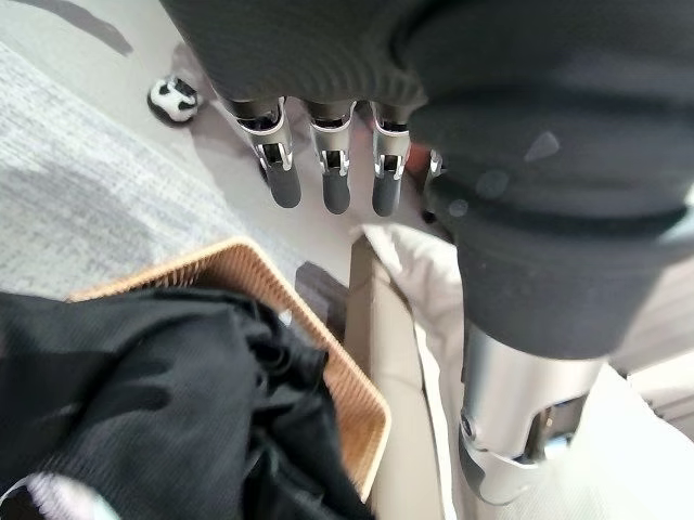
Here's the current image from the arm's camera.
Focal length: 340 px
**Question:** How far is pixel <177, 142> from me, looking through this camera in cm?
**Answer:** 80.3 centimetres

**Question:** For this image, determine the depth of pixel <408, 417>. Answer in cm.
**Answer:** 46.7 centimetres

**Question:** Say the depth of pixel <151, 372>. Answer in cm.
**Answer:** 17.0 centimetres

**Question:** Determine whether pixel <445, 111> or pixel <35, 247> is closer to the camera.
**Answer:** Pixel <445, 111>

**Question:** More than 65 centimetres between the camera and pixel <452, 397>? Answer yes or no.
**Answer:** No

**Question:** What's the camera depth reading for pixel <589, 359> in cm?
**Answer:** 6.8 centimetres

